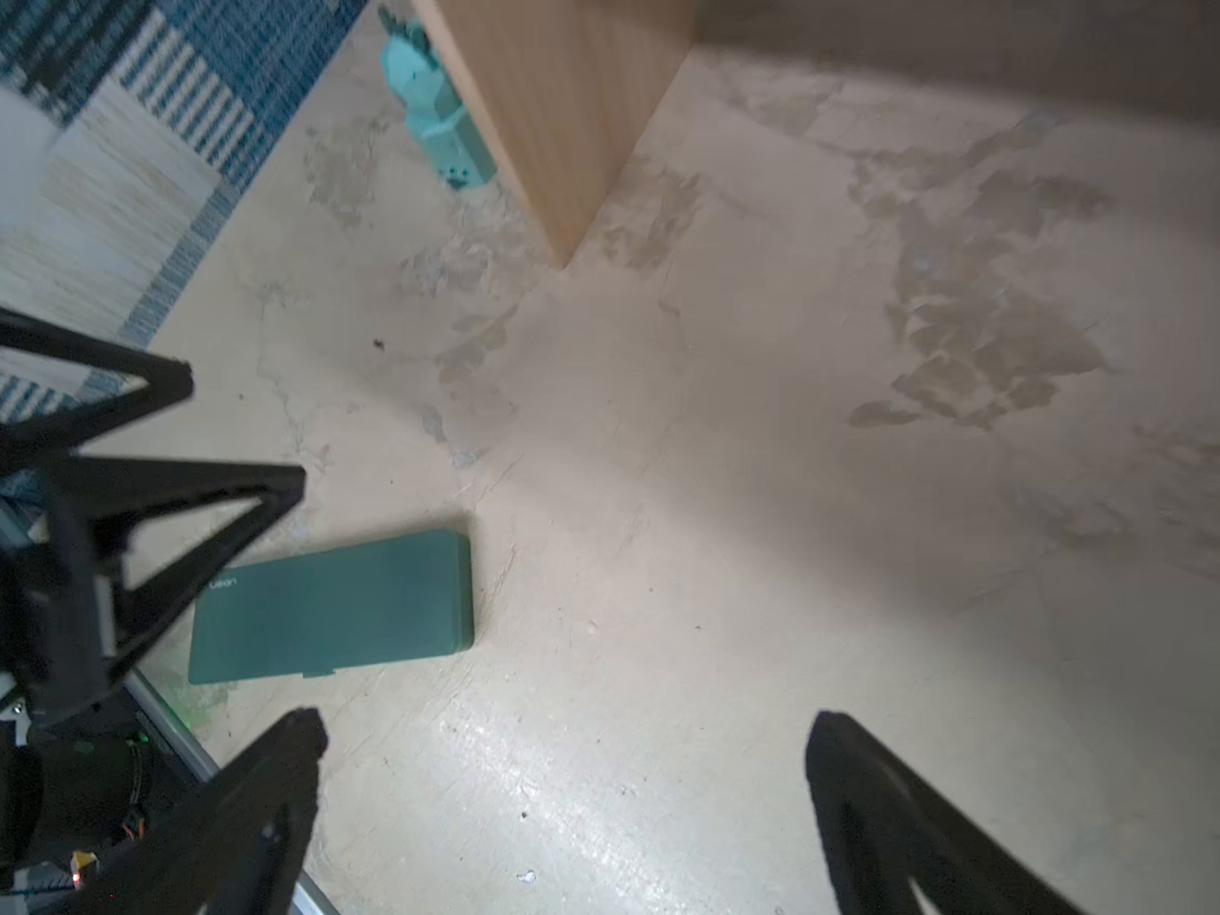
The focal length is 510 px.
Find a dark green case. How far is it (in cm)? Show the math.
Location: (310, 614)
Endpoints: (319, 553), (337, 667)
Span in the image = √((337 − 319)² + (667 − 553)²) = 115 px
Physical span ≈ 6.8 cm
Depth = focal length × physical span ÷ span in the image = 510 × 6.8 ÷ 115 = 30.2 cm
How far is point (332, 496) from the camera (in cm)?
37.3
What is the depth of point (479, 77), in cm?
23.8
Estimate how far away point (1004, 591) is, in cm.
24.2
